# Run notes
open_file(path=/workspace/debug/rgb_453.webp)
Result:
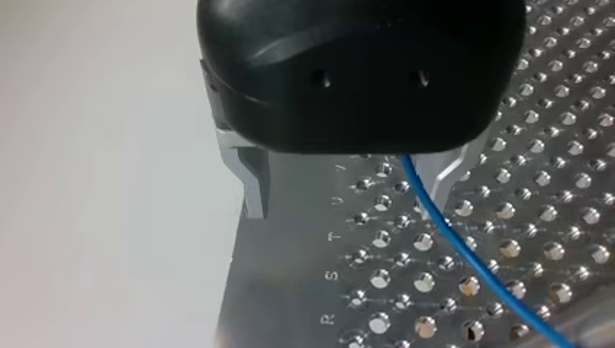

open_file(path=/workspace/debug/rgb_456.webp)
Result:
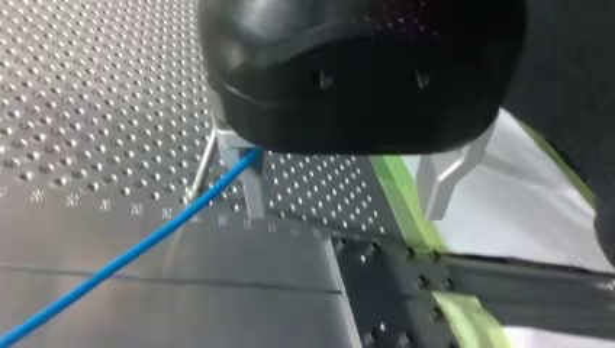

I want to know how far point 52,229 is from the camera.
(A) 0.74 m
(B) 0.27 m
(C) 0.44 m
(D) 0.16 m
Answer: B
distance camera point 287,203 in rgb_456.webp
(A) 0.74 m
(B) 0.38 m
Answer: B
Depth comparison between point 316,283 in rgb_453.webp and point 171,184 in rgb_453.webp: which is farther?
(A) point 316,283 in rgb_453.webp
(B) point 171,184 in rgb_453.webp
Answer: B
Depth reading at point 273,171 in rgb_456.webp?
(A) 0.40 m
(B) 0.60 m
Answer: A
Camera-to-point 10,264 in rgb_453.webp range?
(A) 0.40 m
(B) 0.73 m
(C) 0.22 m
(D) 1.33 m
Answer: C
